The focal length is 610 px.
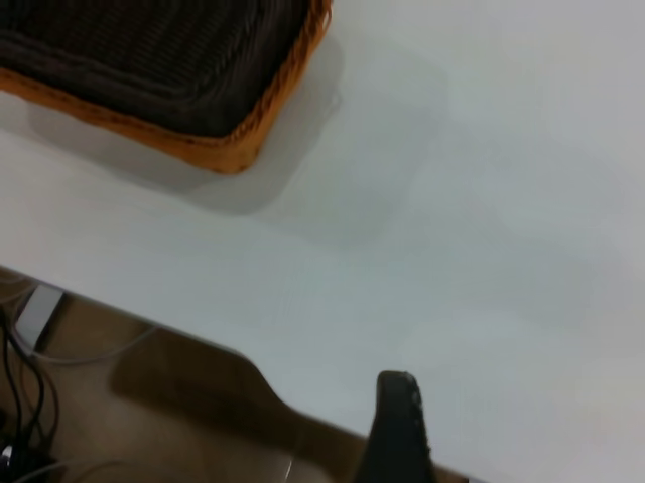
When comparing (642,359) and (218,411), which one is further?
(218,411)

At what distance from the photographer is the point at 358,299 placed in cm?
42.9

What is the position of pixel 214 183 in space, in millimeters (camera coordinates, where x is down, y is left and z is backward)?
(-48, 78, -468)

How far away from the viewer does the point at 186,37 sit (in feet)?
1.65

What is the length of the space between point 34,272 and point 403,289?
0.27m

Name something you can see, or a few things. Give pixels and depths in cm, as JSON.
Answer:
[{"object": "brown floor", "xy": [151, 401], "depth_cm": 112.2}, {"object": "black basket", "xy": [151, 50], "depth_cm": 49.9}, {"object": "brown basket", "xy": [227, 151], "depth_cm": 41.6}]

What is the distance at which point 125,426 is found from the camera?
111.1 centimetres

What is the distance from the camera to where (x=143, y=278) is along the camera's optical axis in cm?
44.4

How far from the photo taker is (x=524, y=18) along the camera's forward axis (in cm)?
50.5

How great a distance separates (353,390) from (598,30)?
0.35 m

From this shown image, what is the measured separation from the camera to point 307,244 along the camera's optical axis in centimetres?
44.6

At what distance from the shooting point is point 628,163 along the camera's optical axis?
0.46m

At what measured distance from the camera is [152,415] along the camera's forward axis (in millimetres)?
1114

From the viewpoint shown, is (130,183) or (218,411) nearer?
(130,183)

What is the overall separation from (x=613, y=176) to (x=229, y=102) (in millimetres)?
282

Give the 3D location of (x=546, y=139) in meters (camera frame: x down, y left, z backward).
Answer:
(-0.081, -0.173, -0.465)

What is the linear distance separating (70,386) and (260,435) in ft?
1.21
